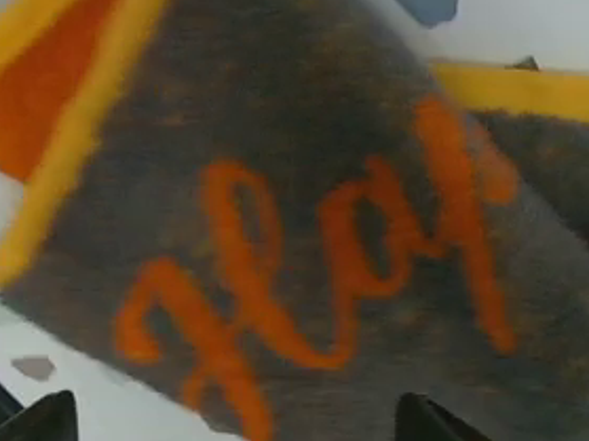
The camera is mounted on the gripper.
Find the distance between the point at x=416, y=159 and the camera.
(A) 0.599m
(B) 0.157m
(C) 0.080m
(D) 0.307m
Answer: B
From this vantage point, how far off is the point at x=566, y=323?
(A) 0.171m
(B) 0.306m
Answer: A
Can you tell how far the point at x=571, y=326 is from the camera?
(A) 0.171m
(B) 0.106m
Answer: A
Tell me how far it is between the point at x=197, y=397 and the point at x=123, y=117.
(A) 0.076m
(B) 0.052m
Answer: A
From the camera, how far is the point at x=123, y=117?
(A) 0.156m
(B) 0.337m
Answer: A
